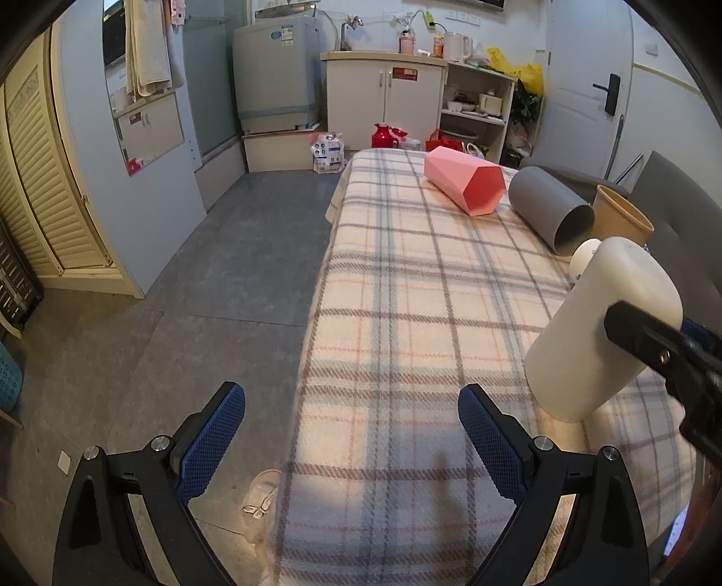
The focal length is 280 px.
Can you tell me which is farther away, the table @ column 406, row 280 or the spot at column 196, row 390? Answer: the spot at column 196, row 390
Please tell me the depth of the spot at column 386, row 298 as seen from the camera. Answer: 0.196 metres
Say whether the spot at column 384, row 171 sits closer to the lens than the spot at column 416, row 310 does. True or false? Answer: false
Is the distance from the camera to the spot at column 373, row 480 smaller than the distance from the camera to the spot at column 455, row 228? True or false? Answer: true
